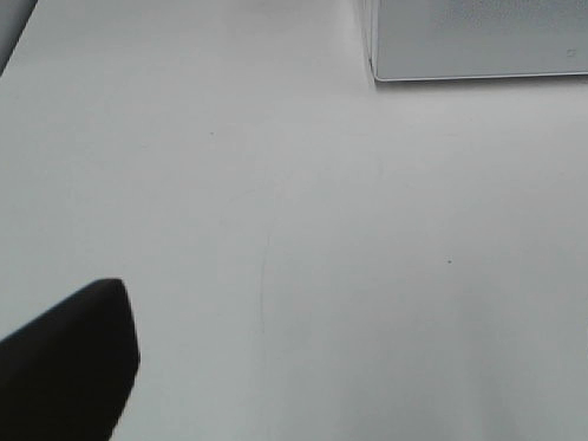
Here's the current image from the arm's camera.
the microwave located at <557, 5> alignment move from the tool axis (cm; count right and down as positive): 15.6, -4.6
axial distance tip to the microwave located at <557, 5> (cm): 38.0
